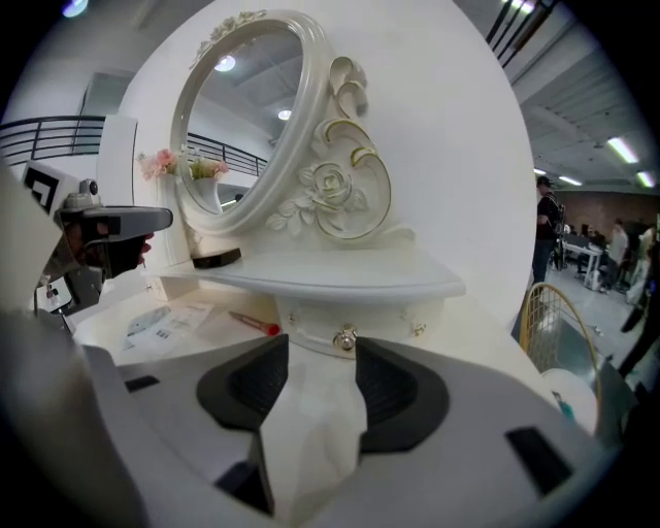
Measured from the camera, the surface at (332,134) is 7.4 inches away.
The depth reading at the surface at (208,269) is 8.2 inches.
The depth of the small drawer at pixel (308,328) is 6.0 inches.
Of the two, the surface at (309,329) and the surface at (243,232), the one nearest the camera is the surface at (309,329).
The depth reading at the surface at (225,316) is 9.4 inches.
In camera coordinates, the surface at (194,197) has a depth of 13.5 inches.
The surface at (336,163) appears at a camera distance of 8.0 inches.
